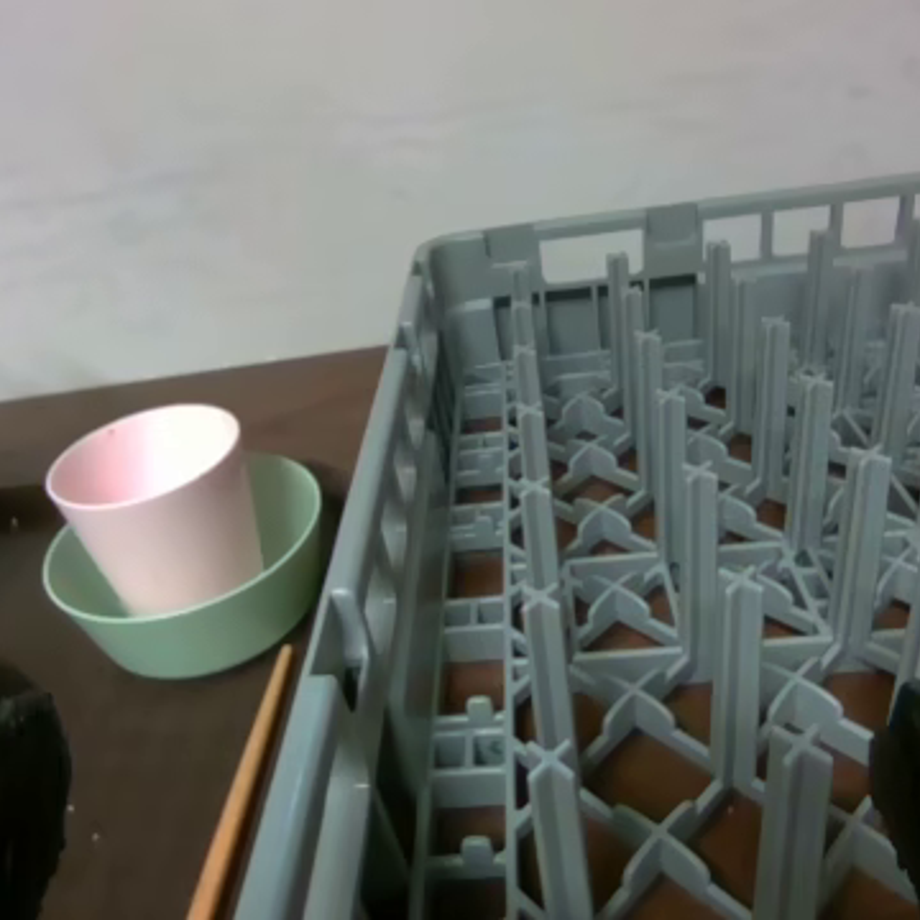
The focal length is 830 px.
In the left-right direction, how far is the green bowl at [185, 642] from the fingers?
a: 4 inches left
b: 4 inches right
Answer:
a
Project the fingertip-to-pink cup vector onto the approach axis: how long is it?
a: 13 inches
b: 8 inches
Answer:
b
How far forward of the tool tip is the green bowl, along the tool axis?
a: 7 inches
b: 4 inches
Answer:
a
